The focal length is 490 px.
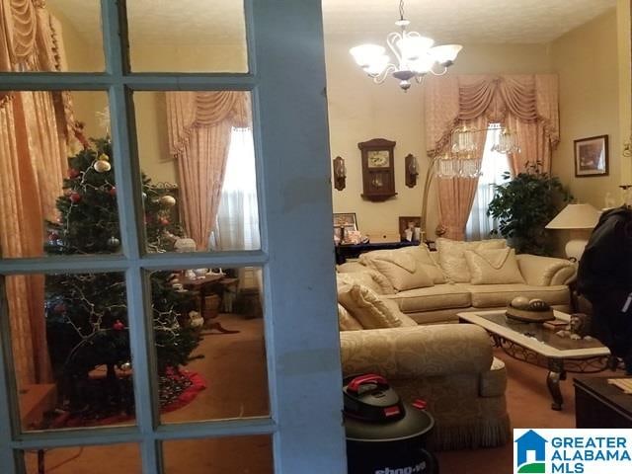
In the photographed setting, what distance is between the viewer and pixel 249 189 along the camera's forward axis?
34.9 inches

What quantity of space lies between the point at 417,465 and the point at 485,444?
3.49 feet

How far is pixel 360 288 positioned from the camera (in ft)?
9.00

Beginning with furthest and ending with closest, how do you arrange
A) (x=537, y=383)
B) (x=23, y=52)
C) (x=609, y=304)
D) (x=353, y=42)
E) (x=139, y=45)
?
(x=353, y=42) → (x=537, y=383) → (x=609, y=304) → (x=23, y=52) → (x=139, y=45)

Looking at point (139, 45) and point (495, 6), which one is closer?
point (139, 45)

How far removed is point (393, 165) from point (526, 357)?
9.00 feet

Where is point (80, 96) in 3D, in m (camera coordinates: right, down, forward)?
(-0.43, -0.26, 0.90)

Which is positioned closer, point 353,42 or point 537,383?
point 537,383

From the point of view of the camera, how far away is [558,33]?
17.9 ft

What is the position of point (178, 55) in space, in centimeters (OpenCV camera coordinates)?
(-27, -35, 96)

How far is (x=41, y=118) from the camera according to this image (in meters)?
1.30

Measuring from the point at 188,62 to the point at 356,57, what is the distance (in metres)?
2.68

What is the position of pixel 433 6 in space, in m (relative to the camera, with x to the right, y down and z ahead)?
(1.05, -2.07, 4.39)

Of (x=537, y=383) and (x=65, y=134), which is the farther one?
(x=537, y=383)

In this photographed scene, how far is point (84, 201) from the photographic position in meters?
1.03

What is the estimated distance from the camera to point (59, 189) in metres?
1.21

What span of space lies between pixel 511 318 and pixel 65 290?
318 centimetres

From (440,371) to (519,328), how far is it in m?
1.27

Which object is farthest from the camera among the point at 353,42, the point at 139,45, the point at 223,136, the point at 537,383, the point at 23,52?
the point at 353,42

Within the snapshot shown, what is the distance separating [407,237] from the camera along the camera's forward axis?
5527mm

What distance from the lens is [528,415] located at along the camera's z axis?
2736 mm

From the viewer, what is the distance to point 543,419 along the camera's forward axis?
2.67 m

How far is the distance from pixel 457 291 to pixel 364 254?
97cm
